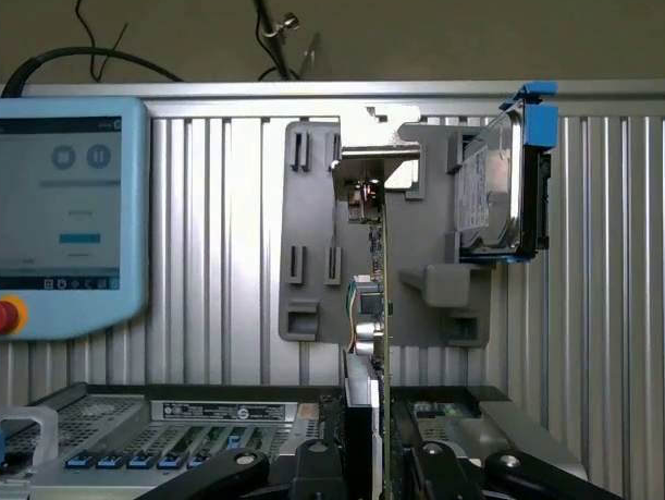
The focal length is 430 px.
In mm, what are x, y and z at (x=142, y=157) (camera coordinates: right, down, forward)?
(-178, -87, 399)

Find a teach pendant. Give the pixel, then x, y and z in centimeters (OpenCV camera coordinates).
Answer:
(60, 215), at (-25.8, -3.3, 40.2)

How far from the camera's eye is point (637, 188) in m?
0.426

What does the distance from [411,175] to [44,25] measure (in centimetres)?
146.3

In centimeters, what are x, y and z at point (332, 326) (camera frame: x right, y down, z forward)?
(0.0, 7.5, 42.3)

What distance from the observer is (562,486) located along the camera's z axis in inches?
3.29

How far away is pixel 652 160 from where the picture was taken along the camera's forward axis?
1.401 ft

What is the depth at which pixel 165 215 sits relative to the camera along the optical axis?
43.2 cm

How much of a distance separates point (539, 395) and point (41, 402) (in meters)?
0.462

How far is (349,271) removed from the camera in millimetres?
423

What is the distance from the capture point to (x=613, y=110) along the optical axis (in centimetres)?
42.8

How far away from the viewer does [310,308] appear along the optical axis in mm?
385

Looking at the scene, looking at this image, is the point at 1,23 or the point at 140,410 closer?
the point at 140,410

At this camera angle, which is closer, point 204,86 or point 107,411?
point 107,411

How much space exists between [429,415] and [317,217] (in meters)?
0.209

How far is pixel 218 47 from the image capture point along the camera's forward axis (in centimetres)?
129.2

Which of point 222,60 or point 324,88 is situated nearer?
point 324,88

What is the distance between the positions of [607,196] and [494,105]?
146mm

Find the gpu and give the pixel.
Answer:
[378,302]
